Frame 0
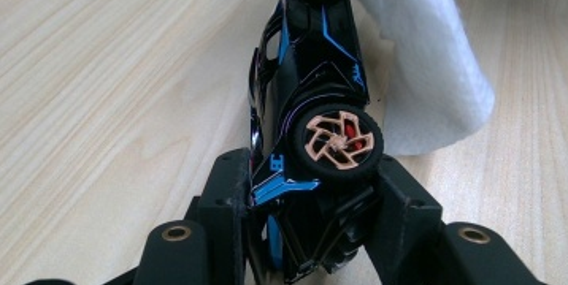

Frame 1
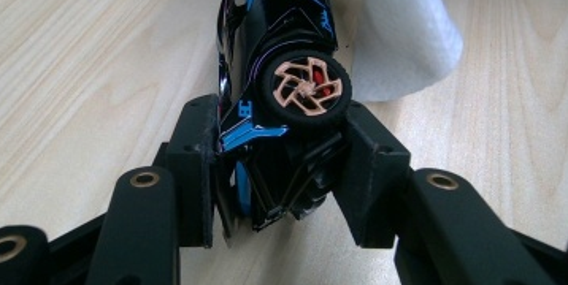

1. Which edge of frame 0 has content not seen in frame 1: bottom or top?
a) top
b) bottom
a)
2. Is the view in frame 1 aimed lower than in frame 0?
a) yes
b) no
a)
